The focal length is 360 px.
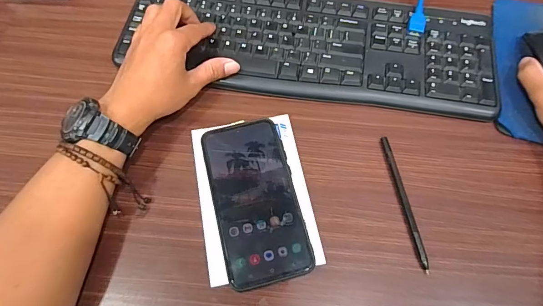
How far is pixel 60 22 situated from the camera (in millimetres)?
464

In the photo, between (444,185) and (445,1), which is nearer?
(444,185)

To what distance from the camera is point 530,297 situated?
328 millimetres

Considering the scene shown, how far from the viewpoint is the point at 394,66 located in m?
0.41

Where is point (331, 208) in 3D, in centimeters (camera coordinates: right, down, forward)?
(6.0, 5.6, 36.2)

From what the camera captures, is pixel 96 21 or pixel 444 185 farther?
pixel 96 21

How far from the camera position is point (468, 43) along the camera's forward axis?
0.42m

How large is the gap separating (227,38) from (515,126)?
337 mm

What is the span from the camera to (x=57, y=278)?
11.28 inches

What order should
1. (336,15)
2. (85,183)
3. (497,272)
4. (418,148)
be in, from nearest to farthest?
(85,183), (497,272), (418,148), (336,15)

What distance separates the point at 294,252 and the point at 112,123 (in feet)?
0.66

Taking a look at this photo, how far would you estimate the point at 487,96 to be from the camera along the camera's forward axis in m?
0.39

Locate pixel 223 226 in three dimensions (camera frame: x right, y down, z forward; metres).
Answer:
(-0.045, 0.069, 0.337)

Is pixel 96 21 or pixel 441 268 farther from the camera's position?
pixel 96 21

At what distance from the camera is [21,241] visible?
27.7cm

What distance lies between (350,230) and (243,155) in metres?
0.13

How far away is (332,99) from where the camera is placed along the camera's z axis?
40.8 centimetres

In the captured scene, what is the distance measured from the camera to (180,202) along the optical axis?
0.36 meters

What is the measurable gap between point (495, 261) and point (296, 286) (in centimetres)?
19.0

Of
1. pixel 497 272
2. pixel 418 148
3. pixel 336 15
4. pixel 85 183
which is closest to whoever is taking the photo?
pixel 85 183

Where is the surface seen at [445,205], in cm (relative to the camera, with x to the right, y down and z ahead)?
(17.5, 5.3, 36.3)

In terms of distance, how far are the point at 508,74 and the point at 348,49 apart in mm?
189

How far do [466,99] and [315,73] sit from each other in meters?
0.17
